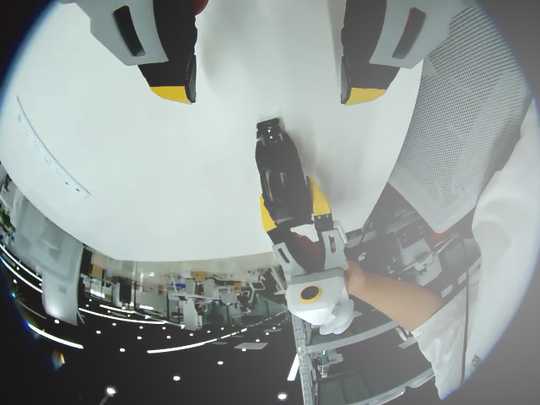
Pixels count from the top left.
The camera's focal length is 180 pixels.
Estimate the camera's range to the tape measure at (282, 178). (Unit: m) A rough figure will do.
0.17 meters
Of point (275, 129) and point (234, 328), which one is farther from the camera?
Point (234, 328)
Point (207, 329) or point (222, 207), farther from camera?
Point (207, 329)
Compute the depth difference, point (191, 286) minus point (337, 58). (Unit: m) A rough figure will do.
3.69 meters
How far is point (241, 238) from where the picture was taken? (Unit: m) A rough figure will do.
0.42 meters
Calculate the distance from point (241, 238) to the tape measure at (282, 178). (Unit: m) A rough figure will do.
0.29 meters
